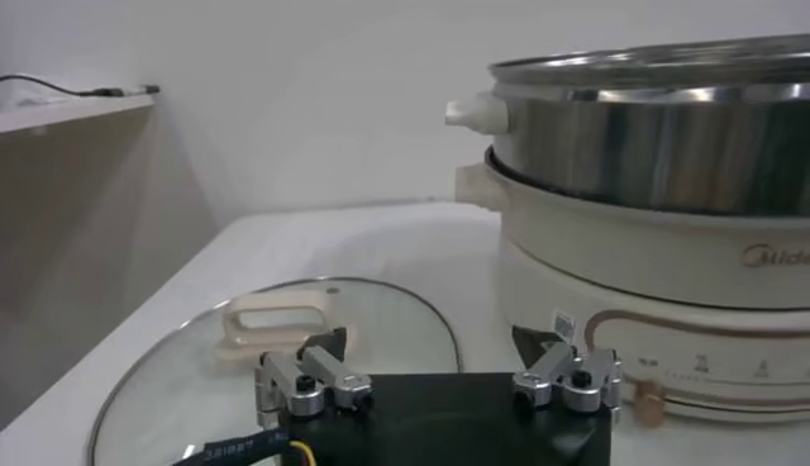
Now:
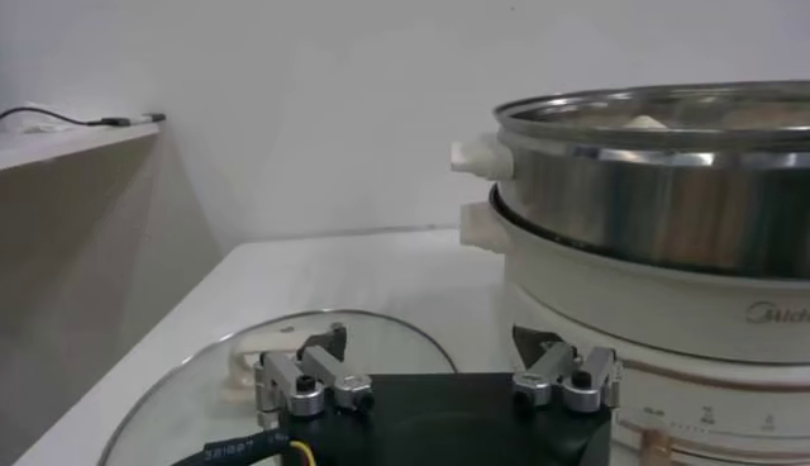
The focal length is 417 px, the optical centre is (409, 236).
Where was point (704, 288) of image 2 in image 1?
[701, 231]
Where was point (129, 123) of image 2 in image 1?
[122, 94]
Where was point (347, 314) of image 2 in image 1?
[343, 281]
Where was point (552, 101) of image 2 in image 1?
[550, 63]
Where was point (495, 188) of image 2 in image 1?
[491, 149]
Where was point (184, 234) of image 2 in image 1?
[180, 208]
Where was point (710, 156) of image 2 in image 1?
[711, 91]
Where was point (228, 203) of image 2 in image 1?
[224, 175]
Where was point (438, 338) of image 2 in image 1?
[435, 303]
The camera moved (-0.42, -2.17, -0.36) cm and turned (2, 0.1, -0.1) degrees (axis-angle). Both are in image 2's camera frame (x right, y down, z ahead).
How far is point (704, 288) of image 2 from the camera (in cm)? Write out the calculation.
Same point in image 1: (701, 231)
Lens distortion: small
Without the rotation = (701, 231) rotated by (-2, -0.1, 0.1) degrees = (700, 246)
Parallax in y = 246 - 288 = -42 px
Pixels from centre = 246 - 236 = 10 px
Depth = (focal length · move down - pixels from centre · move ahead) / parallax = (417 · (-2.17) - 10 · (-0.36)) / (-42) = (-904.89 - (-3.6)) / (-42) = -901.29 / (-42) = 21.5 cm
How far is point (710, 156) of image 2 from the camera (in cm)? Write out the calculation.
Same point in image 1: (711, 91)
Lens distortion: small
Without the rotation = (711, 91) rotated by (-2, -0.1, 0.1) degrees = (707, 108)
Parallax in y = 108 - 156 = -48 px
Pixels from centre = 108 - 236 = -128 px
Depth = (focal length · move down - pixels from centre · move ahead) / parallax = (417 · (-2.17) - (-128) · (-0.36)) / (-48) = (-904.89 - 46.08) / (-48) = -950.97 / (-48) = 19.8 cm
